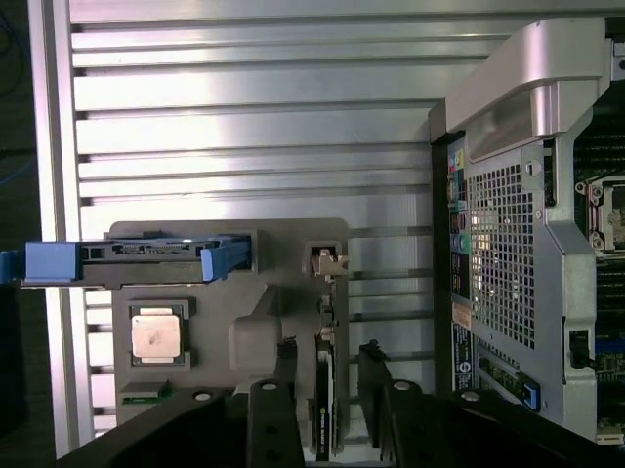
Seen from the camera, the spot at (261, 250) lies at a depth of 33.4 cm.
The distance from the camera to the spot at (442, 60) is 35.5 cm.
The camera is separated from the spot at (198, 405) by 9.5 cm.
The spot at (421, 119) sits 35.7 cm from the camera.
